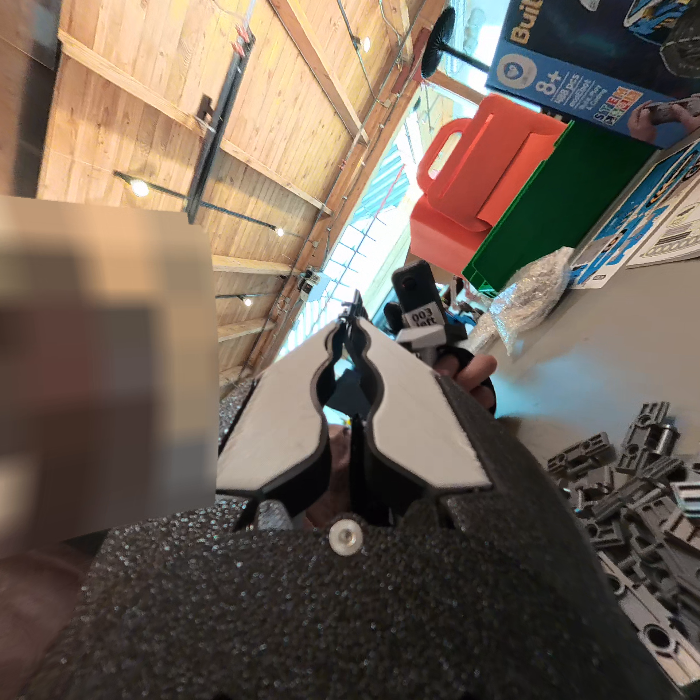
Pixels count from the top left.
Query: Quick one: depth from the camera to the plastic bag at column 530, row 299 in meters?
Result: Somewhere near 0.329 m.
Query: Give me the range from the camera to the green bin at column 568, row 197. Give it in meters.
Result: The camera is 0.397 m from the green bin at column 568, row 197.
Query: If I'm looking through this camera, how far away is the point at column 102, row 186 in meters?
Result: Maybe 2.331 m.
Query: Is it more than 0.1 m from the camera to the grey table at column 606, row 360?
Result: Yes
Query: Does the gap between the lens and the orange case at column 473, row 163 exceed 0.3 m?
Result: Yes
